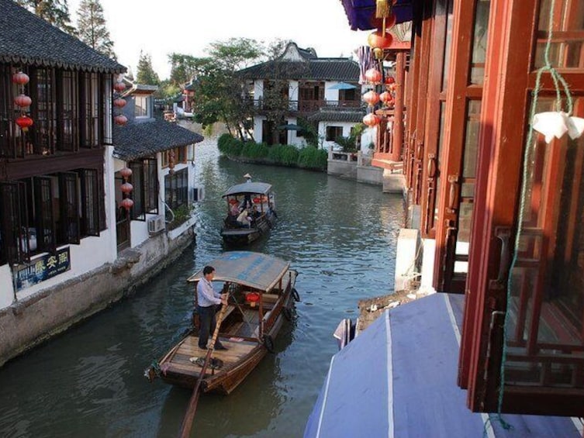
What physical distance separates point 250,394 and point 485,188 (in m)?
10.0

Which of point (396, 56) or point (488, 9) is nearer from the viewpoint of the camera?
point (488, 9)

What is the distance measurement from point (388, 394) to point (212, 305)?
741cm

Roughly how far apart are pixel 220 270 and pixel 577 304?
10601 mm

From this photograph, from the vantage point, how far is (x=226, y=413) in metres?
11.4

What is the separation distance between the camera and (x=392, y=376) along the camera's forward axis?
468 centimetres

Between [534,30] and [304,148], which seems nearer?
[534,30]

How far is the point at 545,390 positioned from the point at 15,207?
11733mm

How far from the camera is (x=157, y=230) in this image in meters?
19.0

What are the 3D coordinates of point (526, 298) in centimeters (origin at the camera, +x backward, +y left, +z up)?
(-295, -114, -39)

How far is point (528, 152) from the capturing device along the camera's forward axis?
8.67 feet

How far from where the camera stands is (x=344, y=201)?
3319cm

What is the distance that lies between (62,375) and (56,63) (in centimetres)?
645

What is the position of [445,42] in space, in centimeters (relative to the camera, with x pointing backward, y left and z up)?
(-597, -151, 174)

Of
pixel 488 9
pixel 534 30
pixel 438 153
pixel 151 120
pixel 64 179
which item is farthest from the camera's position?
pixel 151 120

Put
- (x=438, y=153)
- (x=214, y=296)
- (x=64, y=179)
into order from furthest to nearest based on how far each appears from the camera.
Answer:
(x=64, y=179)
(x=214, y=296)
(x=438, y=153)

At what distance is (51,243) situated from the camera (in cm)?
1365

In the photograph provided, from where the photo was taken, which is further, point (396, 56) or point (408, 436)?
point (396, 56)

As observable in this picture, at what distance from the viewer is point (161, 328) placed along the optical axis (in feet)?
50.1

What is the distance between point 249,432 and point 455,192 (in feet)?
24.4

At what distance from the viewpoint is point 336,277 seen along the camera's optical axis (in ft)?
65.6

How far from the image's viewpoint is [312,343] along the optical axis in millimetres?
14749

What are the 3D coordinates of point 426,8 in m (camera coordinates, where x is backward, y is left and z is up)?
(-7.54, -1.67, 2.61)
